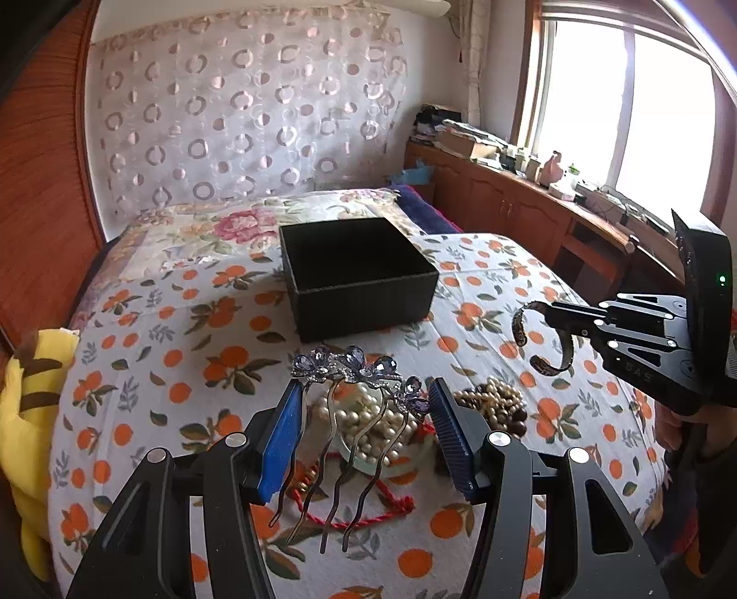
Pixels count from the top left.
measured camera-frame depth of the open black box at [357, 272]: 12.6 inches
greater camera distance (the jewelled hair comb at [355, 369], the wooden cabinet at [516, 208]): The wooden cabinet
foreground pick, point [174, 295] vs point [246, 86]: Point [174, 295]
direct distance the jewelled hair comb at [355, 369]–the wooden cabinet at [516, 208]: 61.5 inches
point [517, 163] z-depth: 59.3 inches
